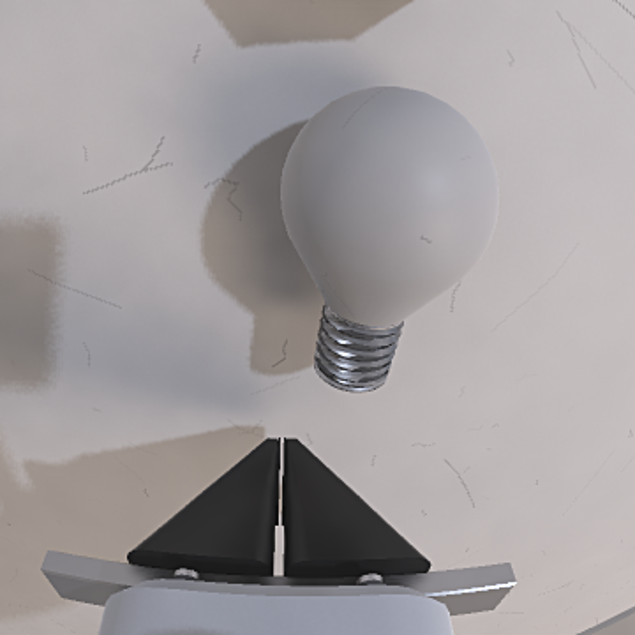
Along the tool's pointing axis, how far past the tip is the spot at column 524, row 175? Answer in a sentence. Depth-wise, along the approach, the spot at column 524, row 175 lies in front of the fingers by 1.0 centimetres.
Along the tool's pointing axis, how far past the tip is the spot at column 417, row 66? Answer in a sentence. Depth-wise, along the approach, the spot at column 417, row 66 lies in front of the fingers by 0.9 centimetres.
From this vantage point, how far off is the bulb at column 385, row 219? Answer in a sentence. The bulb at column 385, row 219 is at a depth of 6.3 centimetres.
